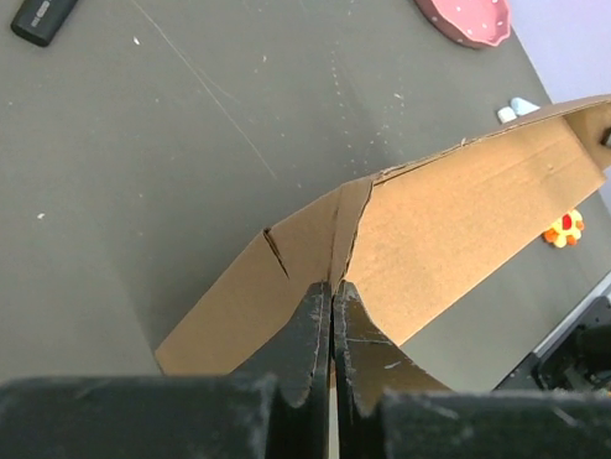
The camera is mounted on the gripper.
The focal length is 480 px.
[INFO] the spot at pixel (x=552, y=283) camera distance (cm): 56.1
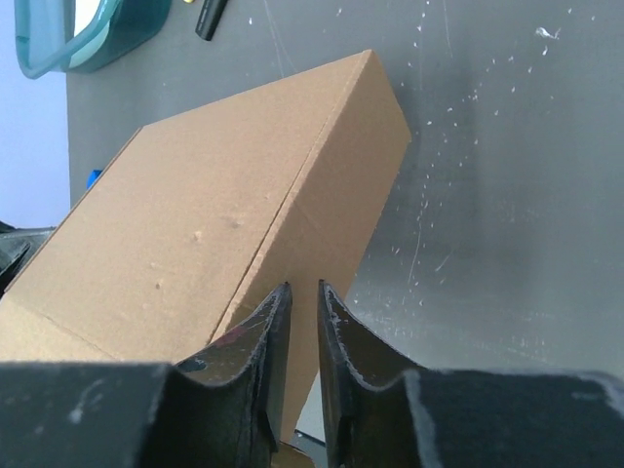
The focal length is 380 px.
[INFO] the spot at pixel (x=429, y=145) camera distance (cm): 26.9
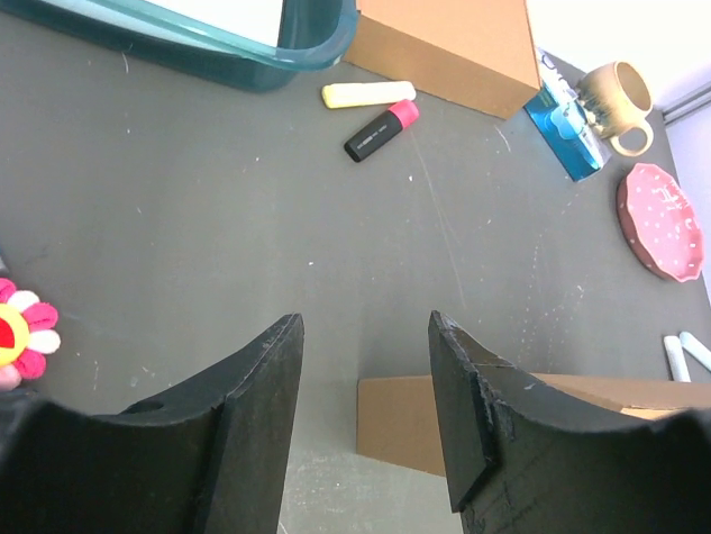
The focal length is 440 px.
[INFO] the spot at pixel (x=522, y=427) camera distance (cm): 6.1
